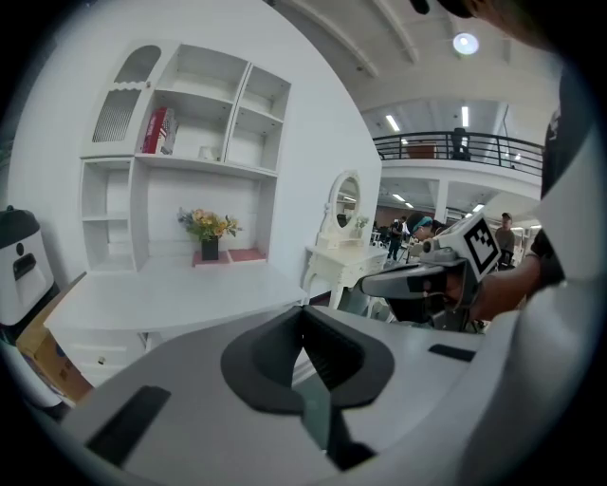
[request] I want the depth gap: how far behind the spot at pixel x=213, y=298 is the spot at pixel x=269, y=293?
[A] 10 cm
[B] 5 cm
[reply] A
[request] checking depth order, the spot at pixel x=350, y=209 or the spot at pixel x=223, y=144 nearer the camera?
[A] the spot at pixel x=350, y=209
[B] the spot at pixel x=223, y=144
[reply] B
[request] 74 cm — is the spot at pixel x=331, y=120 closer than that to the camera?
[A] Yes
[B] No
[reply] B
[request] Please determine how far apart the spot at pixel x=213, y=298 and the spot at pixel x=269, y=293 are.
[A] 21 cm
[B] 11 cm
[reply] A
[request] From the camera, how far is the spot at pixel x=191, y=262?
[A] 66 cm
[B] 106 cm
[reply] A
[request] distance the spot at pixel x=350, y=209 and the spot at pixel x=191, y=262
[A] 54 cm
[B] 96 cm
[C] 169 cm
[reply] C
